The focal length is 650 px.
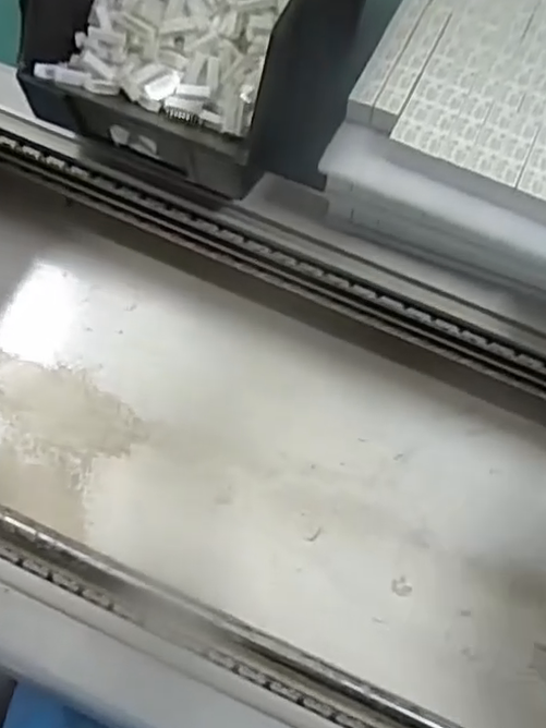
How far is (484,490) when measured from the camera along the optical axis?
47.1 centimetres

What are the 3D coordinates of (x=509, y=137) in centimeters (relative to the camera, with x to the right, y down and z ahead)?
(13.6, -13.0, 37.8)

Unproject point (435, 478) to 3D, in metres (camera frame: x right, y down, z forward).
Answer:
(0.120, 0.085, 0.477)

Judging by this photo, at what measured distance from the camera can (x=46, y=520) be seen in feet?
1.529

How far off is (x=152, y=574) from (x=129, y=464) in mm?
83

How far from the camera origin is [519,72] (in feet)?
1.311

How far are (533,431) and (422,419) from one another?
8.2 cm

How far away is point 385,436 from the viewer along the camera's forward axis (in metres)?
0.490

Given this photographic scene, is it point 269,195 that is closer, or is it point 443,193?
point 443,193

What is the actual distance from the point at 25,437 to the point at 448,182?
1.130ft

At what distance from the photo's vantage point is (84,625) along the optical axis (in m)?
0.346

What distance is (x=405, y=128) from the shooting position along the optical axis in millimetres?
377

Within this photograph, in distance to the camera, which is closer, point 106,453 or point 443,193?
point 443,193

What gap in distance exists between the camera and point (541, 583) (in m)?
0.458

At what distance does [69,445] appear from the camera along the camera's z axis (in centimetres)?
48.8

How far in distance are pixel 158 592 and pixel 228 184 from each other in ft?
0.852

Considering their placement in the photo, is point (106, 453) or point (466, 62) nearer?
point (466, 62)

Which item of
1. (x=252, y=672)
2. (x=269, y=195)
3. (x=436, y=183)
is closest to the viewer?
(x=252, y=672)

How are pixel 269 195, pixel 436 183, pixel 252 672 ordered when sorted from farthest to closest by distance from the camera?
1. pixel 269 195
2. pixel 436 183
3. pixel 252 672

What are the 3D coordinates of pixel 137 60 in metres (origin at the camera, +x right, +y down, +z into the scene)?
(-0.086, -0.192, 0.423)

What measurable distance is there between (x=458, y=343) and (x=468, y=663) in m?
0.222

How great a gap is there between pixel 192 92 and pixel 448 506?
33.2 centimetres

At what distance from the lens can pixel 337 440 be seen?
1.611 feet
